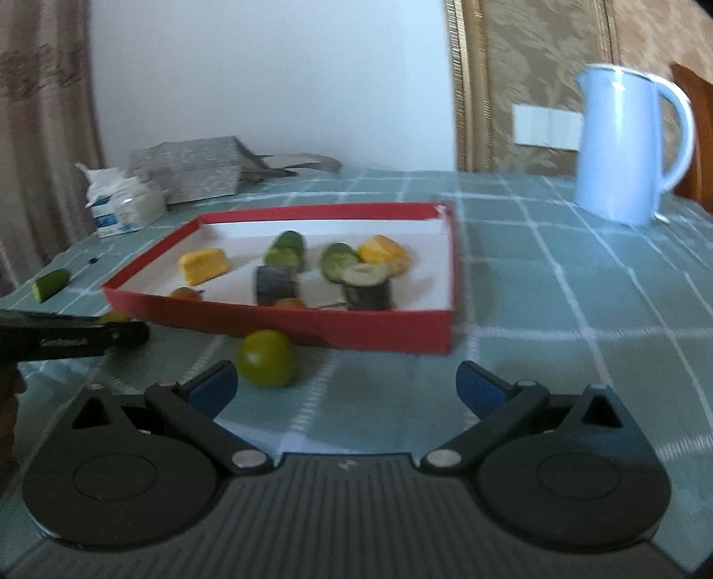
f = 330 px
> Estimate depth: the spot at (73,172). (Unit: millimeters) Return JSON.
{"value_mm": 845}
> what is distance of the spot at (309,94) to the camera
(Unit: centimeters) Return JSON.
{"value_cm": 74.1}
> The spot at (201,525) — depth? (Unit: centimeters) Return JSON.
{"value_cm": 3.7}
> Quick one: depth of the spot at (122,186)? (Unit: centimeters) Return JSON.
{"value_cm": 49.6}
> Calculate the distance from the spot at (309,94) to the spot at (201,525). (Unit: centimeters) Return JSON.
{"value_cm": 87.3}
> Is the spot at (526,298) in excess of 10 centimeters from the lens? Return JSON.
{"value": true}
